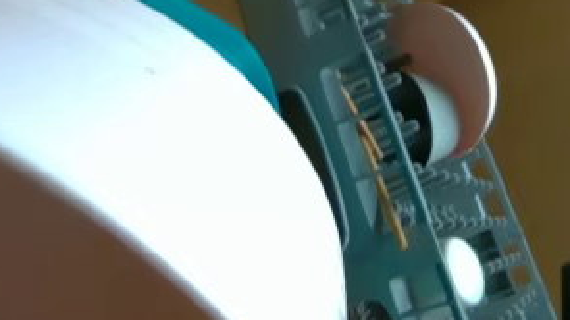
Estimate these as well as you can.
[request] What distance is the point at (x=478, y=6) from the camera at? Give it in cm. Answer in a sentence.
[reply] From the lens, the point at (x=478, y=6) is about 113.7 centimeters away.
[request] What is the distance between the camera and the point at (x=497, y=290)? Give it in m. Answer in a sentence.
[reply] Seen from the camera, the point at (x=497, y=290) lies at a depth of 0.907 meters.
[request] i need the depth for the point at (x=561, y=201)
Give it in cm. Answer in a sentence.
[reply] The z-distance from the camera to the point at (x=561, y=201) is 103.4 centimeters.
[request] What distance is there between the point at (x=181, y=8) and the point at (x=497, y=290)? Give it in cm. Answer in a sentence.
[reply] The estimated distance from the point at (x=497, y=290) to the point at (x=181, y=8) is 66.2 centimeters.
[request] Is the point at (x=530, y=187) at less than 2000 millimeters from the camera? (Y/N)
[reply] Y.
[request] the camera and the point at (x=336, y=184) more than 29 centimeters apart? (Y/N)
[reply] Y.
